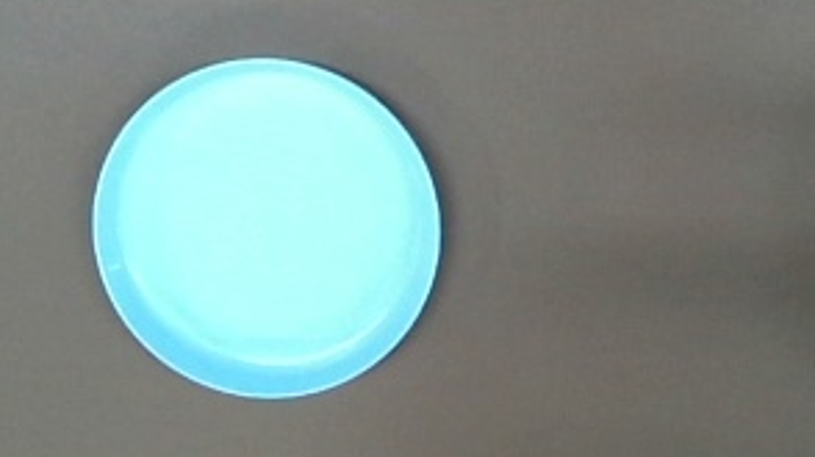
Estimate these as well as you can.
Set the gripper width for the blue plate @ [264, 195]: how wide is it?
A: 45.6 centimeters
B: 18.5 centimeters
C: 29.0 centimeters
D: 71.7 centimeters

B

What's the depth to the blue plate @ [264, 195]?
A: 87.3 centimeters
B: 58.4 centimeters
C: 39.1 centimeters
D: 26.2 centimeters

B

